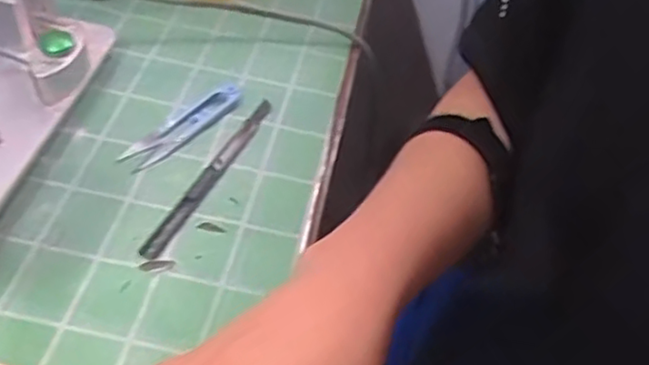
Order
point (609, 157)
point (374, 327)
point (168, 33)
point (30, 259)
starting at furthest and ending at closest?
point (168, 33) > point (30, 259) > point (374, 327) > point (609, 157)

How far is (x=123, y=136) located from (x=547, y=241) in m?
0.301

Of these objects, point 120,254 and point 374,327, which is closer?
point 374,327

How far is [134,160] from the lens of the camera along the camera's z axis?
0.460 m

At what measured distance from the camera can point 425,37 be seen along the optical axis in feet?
2.759

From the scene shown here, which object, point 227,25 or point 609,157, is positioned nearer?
point 609,157

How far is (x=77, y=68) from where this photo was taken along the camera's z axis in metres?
0.462

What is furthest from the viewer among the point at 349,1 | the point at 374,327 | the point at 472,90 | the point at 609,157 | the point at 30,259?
the point at 349,1

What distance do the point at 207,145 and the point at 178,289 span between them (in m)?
0.122

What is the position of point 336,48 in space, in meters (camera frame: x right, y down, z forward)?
(0.010, -0.113, 0.568)

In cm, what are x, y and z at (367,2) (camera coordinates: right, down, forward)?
(4.1, -17.0, 63.2)

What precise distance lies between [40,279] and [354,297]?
20.0 cm

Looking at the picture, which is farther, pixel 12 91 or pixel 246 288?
pixel 12 91

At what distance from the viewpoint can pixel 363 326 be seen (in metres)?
0.297

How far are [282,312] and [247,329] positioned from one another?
18 millimetres

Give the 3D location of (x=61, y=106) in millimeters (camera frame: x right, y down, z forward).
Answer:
(-180, -52, 460)

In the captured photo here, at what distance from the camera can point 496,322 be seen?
13.10 inches

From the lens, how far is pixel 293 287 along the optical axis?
0.318m

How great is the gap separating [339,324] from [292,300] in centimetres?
2.7

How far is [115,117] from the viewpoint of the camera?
48.7 cm

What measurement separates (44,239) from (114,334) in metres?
0.081

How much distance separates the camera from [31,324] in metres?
0.373

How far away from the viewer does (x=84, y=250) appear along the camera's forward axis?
0.408 m
